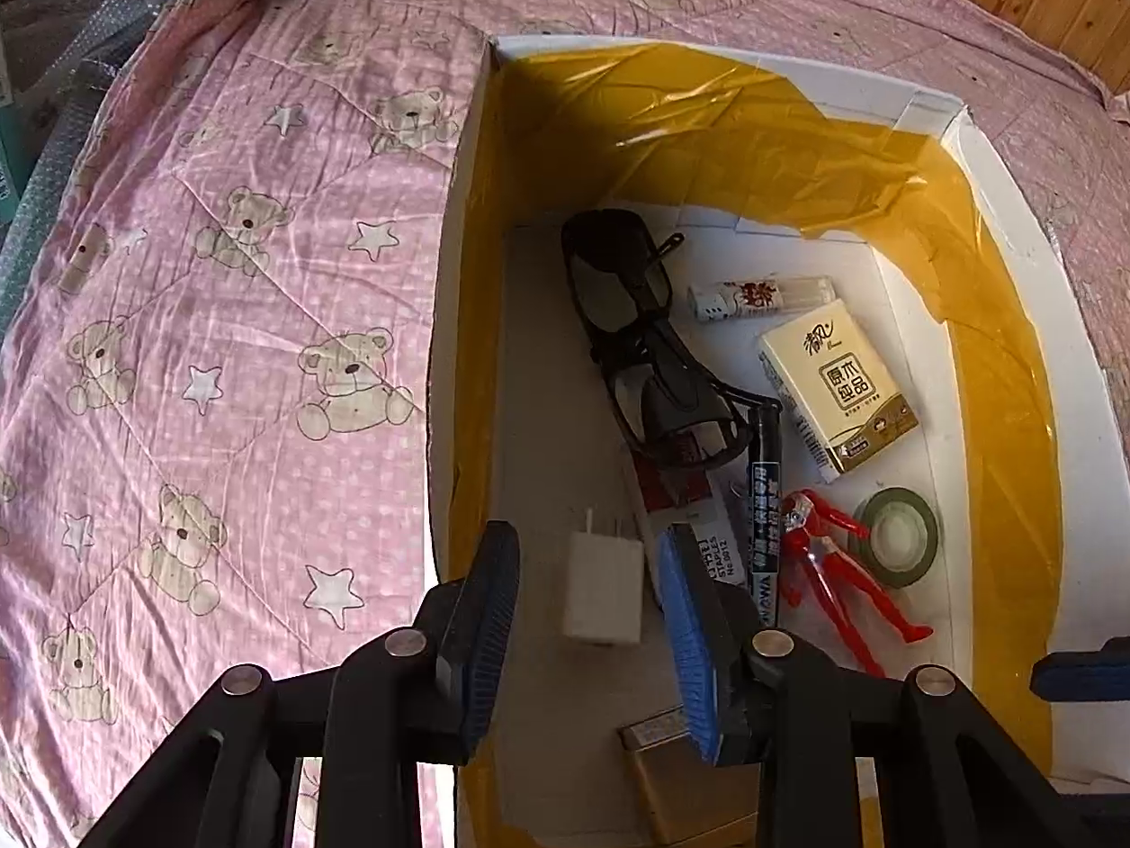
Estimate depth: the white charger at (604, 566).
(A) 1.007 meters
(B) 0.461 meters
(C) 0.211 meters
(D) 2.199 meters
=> C
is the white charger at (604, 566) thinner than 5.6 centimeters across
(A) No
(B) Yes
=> B
